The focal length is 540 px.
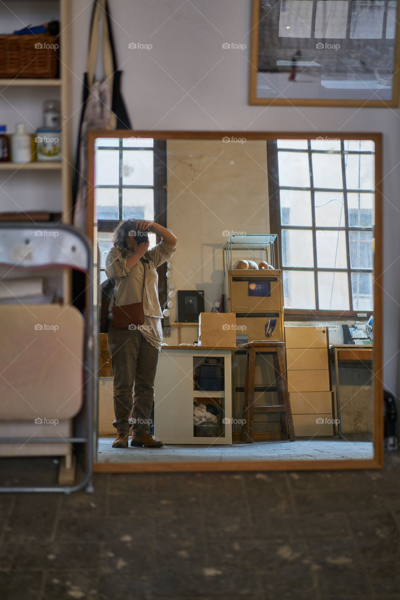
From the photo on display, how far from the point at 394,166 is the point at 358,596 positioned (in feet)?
6.12

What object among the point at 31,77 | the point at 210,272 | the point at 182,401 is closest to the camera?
the point at 31,77

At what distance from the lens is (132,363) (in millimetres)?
3406

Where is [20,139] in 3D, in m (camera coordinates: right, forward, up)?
(-0.80, 2.38, 0.71)

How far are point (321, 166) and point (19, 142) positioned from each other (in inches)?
111

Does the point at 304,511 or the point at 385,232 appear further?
the point at 385,232

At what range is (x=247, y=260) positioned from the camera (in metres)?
4.53

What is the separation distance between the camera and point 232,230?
4.64 metres

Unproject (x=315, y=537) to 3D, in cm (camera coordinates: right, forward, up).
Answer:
(44, 204, -90)

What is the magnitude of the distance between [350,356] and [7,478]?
2.71 meters

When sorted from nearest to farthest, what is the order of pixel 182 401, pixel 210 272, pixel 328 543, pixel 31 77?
1. pixel 328 543
2. pixel 31 77
3. pixel 182 401
4. pixel 210 272

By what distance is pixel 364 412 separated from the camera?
12.2 ft

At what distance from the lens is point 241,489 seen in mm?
2230

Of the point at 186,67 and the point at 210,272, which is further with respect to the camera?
the point at 210,272

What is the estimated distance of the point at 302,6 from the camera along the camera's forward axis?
2.54m

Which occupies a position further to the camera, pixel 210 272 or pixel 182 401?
pixel 210 272

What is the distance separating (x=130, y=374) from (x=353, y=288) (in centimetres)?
196

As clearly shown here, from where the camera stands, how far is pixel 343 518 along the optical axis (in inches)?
83.0

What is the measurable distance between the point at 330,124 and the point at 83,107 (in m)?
1.16

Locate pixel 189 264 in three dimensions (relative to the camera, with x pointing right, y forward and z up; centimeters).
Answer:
(-9, 456, 30)

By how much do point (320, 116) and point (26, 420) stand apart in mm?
1924

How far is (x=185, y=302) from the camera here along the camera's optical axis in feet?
14.6

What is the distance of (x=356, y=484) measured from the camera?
2.28 meters
